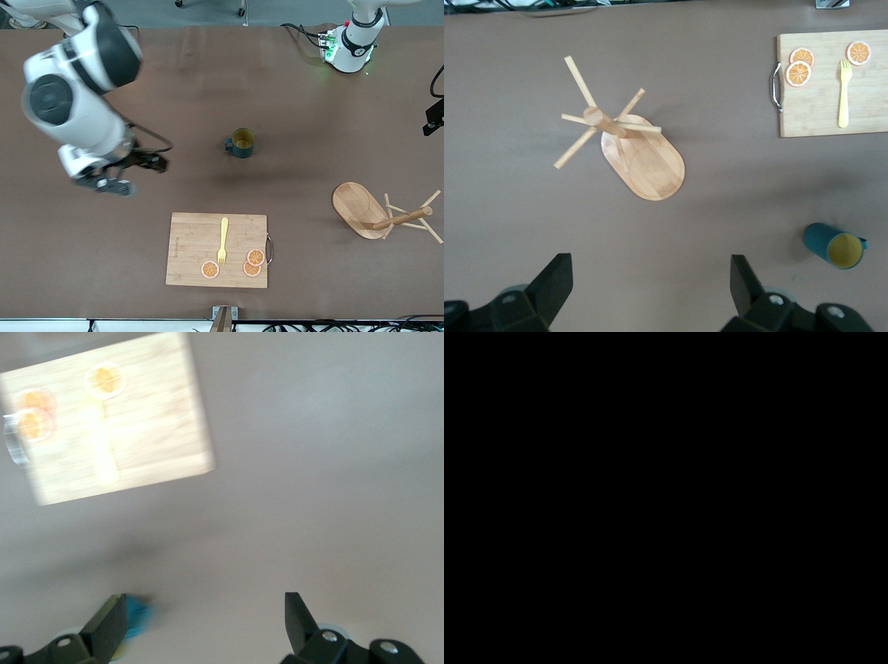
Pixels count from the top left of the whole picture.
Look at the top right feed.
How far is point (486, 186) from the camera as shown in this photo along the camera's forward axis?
0.612m

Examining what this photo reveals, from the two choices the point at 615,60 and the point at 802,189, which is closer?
the point at 615,60

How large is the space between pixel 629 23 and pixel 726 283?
661 mm

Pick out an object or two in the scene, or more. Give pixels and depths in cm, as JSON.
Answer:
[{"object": "cutting board", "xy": [867, 110], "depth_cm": 63.7}]

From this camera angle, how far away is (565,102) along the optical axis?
2.009 ft

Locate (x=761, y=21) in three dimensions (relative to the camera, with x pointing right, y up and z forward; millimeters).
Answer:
(219, 347, 627)

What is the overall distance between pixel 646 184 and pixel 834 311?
53.9cm

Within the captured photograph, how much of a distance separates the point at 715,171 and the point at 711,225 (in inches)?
5.20

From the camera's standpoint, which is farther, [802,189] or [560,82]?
[802,189]

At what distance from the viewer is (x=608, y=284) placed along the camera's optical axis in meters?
0.641

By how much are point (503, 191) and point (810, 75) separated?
75.9 cm

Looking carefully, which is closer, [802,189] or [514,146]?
[514,146]

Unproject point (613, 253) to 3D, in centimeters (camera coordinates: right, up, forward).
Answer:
(-13.1, -20.1, 63.7)

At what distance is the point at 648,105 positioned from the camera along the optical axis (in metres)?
0.623

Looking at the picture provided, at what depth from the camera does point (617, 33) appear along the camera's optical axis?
0.611 m

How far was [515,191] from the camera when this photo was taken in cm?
61.6

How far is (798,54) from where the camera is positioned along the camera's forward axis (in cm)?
61.6

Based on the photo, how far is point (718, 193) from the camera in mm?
643
